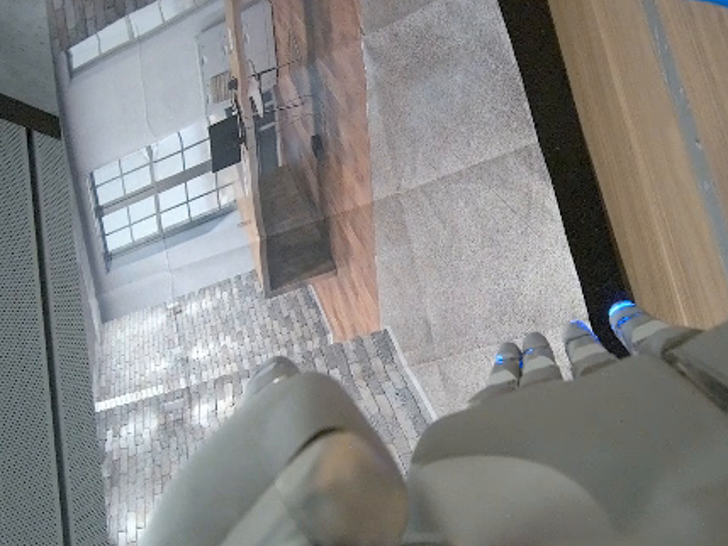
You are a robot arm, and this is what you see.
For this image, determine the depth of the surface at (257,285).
Somewhere near 0.602m.
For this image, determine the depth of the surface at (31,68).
Somewhere near 1.368m.
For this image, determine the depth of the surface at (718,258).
Somewhere near 0.203m.
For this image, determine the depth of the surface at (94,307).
Somewhere near 0.738m.
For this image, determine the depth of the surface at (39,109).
Somewhere near 1.512m.
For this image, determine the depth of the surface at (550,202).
Somewhere near 0.431m.
